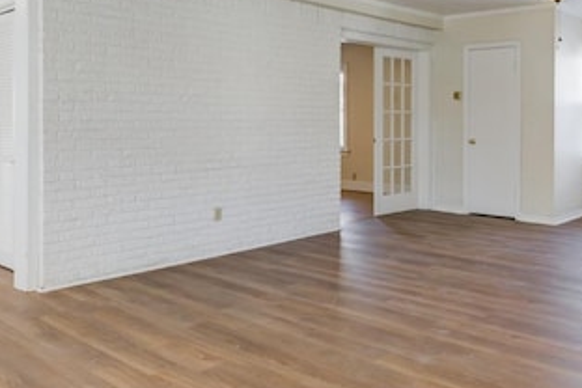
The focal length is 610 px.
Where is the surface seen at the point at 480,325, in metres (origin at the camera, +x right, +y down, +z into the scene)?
(1.15, 0.79, 3.66)

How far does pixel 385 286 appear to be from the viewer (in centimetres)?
459

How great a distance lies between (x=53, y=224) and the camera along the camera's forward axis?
4768 mm

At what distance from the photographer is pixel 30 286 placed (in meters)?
4.82

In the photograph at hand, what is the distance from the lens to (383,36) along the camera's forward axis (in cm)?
710

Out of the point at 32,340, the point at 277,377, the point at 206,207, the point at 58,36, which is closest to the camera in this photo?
the point at 277,377

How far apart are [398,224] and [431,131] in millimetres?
1690

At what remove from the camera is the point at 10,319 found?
4193mm

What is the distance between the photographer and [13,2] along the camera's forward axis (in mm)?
4931

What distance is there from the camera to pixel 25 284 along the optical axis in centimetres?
484

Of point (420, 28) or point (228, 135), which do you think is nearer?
point (228, 135)

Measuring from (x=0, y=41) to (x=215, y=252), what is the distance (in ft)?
8.12

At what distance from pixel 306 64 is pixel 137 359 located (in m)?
3.67

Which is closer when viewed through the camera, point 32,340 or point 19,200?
point 32,340

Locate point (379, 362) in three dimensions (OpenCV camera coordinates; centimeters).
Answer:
(47, 86, 321)

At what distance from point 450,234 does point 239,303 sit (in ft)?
9.65

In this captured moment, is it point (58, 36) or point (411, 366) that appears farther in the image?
point (58, 36)

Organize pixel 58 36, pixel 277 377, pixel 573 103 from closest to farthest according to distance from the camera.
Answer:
1. pixel 277 377
2. pixel 58 36
3. pixel 573 103

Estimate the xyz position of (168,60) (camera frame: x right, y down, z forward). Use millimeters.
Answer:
(-995, -1125, 5249)

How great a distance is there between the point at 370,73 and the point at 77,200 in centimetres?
659

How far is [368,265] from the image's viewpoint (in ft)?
17.1

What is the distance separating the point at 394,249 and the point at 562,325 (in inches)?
92.0

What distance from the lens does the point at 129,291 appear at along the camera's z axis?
4715 millimetres
